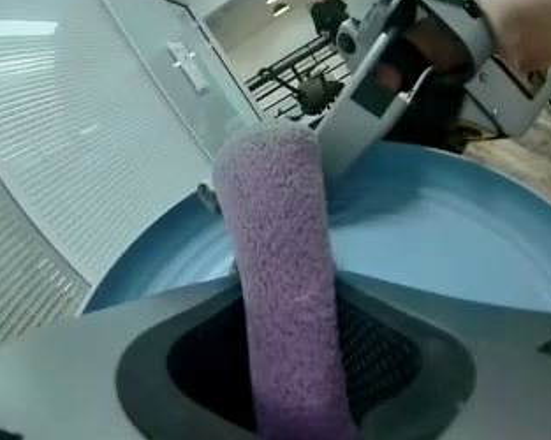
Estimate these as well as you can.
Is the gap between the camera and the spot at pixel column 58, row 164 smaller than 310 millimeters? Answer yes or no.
no
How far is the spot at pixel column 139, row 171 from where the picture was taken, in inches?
42.0 inches
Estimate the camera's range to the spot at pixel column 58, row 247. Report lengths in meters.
0.645 meters
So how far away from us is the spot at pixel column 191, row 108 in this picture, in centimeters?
167.7 centimeters
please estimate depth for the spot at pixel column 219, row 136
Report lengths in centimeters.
192.3 centimeters
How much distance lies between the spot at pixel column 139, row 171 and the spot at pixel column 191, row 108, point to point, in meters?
0.830 meters
